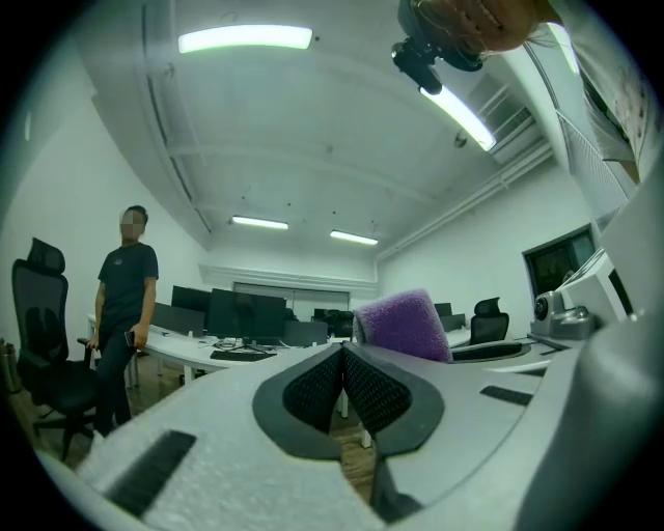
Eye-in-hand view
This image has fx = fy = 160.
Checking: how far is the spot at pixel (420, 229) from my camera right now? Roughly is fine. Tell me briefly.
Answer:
3.4 m.
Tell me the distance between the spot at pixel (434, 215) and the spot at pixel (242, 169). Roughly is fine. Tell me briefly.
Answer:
4.2 m or so.
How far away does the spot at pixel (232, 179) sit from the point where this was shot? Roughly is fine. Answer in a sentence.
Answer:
It's 2.7 m away.
